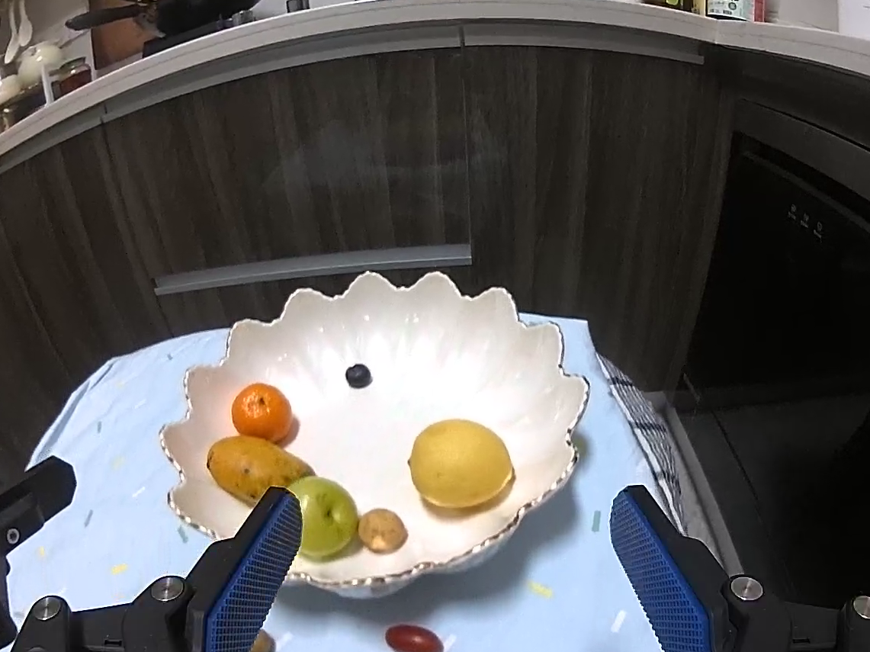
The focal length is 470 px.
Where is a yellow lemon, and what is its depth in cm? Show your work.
Pixel: (461, 464)
Endpoints: (411, 477), (509, 455)
Apparent span = sqrt((509 - 411)^2 + (477 - 455)^2) = 100 px
Actual span ≈ 6.0 cm
Depth = focal length * actual span / apparent span = 470 * 6.0 / 100 = 28.2 cm
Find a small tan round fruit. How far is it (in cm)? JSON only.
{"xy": [383, 528], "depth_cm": 26.0}
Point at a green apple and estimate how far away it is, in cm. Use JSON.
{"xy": [324, 516], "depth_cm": 24.7}
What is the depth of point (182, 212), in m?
0.646
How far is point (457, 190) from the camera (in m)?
0.658
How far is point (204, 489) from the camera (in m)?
0.267
